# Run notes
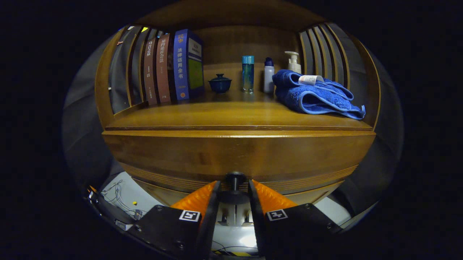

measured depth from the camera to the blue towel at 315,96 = 0.14 metres
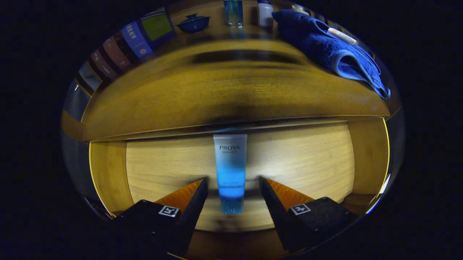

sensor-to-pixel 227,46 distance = 0.12 metres
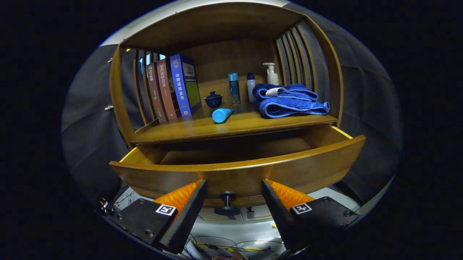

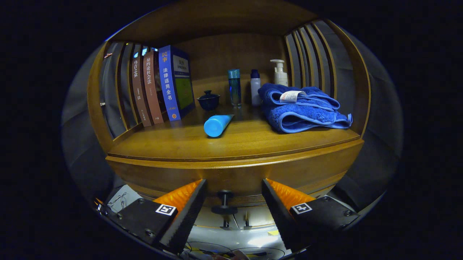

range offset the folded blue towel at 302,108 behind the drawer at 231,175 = 0.04 metres
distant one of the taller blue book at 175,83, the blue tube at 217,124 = The taller blue book
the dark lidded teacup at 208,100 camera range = 0.32 metres
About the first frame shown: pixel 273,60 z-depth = 0.35 metres
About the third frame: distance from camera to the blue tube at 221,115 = 0.26 metres
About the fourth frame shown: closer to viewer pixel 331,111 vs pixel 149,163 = Pixel 149,163
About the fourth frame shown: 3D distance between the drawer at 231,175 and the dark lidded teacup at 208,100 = 0.27 metres
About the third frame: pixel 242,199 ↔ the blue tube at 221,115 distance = 0.20 metres
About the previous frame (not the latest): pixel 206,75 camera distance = 0.47 metres
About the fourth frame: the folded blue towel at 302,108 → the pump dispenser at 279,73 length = 0.25 metres
